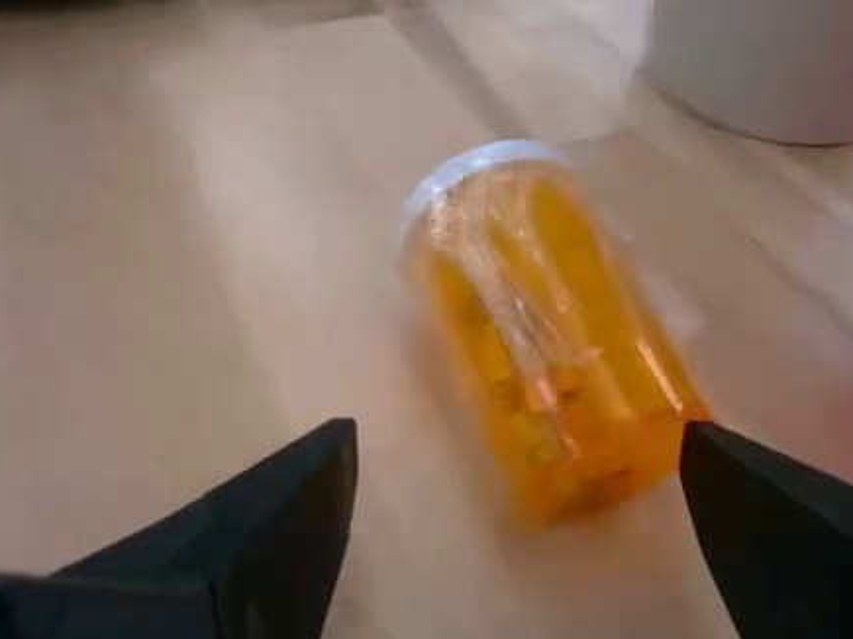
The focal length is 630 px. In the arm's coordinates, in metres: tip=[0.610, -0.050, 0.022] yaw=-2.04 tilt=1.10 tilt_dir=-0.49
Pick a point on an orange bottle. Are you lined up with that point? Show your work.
Orange bottle: pixel (551, 338)
Going straight down, the gripper lands at: (506, 532)
Error right in the picture ≈ 0.006 m
Error up in the picture ≈ 0.023 m
Picture right, in the arm's axes = (cos(yaw), sin(yaw)) = (cos(-2.04), sin(-2.04)) = (-0.452, -0.892)
Picture up, in the arm's axes = (-sin(yaw), cos(yaw)) = (0.892, -0.452)
Move = error right × picture right + error up × picture up = 0.006 × (-0.452, -0.892) + 0.023 × (0.892, -0.452) = (0.018, -0.016) m
Target = tip + move = (0.610, -0.050) + (0.018, -0.016) = (0.628, -0.066) m
Distance to move = √(0.018² + (-0.016)²) = 0.024 m
Lined up (within 0.02 m)? 0.024 ≥ 0.02, so no
